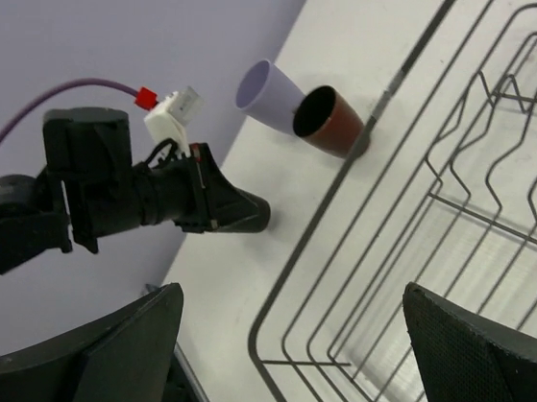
Query: Hey, are your fingertips off to the right of the brown mug near (336, 133)?
1: Yes 2: No
Result: 2
Query: In this gripper-camera shot, is the rack near (475, 211) positioned more than 16 cm from the fingertips, measured point to point?
1: No 2: Yes
Result: 2
Query: Tell me whether the rack near (475, 211) needs to go down or up in the image to reach the brown mug near (336, 133).
1: up 2: down
Result: 1
